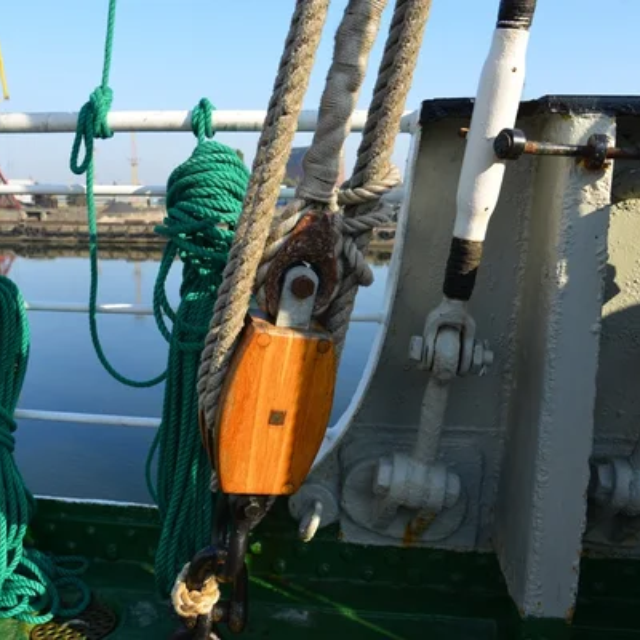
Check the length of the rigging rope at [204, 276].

~1.04 metres

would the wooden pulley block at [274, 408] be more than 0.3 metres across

nope

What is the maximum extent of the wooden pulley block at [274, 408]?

~0.28 metres

